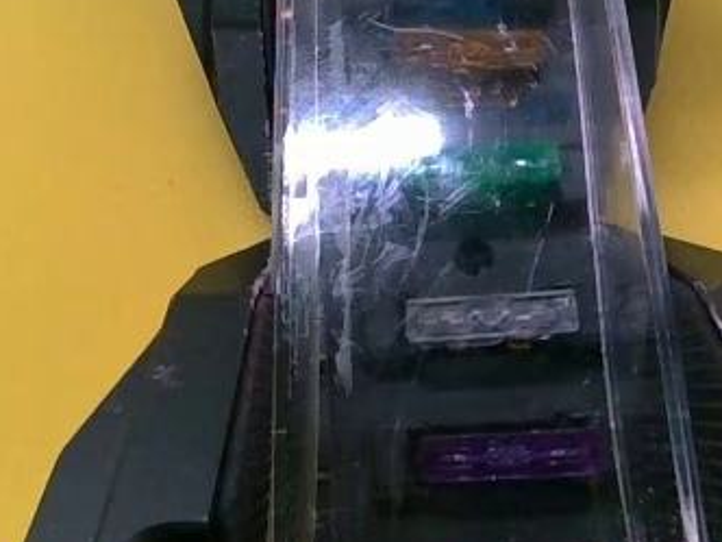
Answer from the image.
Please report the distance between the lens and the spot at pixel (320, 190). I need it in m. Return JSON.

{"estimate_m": 0.089}

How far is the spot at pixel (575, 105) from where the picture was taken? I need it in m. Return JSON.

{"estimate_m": 0.091}

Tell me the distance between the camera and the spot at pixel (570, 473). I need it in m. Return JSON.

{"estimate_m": 0.079}

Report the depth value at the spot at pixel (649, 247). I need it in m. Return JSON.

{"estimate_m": 0.084}

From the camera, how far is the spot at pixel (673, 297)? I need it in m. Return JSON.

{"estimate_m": 0.085}

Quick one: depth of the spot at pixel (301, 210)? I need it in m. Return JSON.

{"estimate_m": 0.088}

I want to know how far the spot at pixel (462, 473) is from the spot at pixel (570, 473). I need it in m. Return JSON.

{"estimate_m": 0.010}

